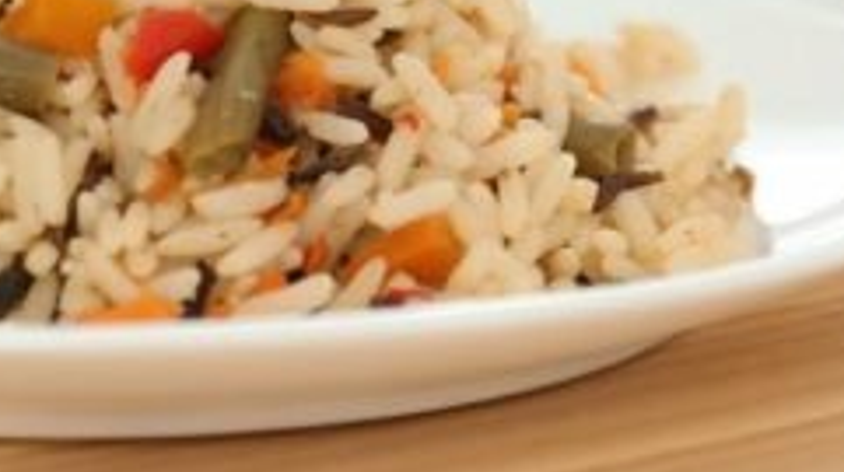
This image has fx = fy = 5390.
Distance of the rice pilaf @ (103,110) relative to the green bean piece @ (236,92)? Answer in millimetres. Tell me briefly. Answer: 20 millimetres
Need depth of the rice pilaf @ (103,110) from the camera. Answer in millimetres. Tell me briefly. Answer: It's 727 millimetres away.
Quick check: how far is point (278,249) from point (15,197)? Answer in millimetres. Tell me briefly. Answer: approx 36 millimetres
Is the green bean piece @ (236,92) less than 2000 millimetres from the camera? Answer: Yes
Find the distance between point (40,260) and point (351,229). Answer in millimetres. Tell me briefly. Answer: Looks like 42 millimetres.
